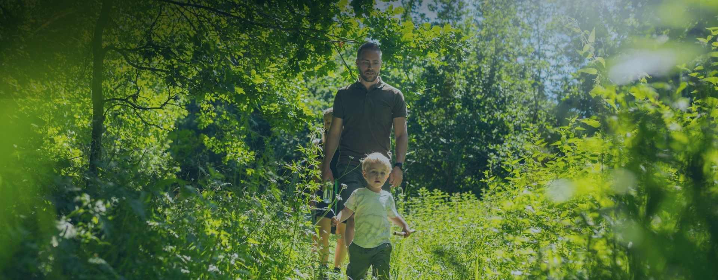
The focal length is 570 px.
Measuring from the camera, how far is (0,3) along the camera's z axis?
429cm

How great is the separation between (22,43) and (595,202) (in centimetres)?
445

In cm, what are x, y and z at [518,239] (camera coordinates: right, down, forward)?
(86, 54, 307)

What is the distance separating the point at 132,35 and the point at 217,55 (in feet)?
3.53

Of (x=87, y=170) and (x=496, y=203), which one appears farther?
(x=496, y=203)

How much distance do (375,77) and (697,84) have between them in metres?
3.12

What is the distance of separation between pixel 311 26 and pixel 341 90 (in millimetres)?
705

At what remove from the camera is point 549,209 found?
3.47 m

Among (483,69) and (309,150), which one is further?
(483,69)

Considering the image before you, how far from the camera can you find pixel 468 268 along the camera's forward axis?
4379 mm

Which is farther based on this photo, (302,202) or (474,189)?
(474,189)

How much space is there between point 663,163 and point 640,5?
22.4 m

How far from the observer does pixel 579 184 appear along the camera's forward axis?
1920mm

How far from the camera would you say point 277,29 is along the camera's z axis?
17.0 ft

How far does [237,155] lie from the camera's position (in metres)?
7.47

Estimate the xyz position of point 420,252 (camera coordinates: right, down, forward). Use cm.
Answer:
(63, 114, 575)

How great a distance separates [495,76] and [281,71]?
18701mm

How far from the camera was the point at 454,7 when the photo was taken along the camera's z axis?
2541 centimetres

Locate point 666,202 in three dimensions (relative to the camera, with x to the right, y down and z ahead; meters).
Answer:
(1.00, 0.20, 1.84)

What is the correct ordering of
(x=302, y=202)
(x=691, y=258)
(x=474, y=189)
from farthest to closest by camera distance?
(x=474, y=189) → (x=302, y=202) → (x=691, y=258)

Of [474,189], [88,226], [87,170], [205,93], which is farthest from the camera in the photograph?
[474,189]

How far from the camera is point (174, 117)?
14.5 meters

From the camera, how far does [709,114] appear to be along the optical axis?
207cm
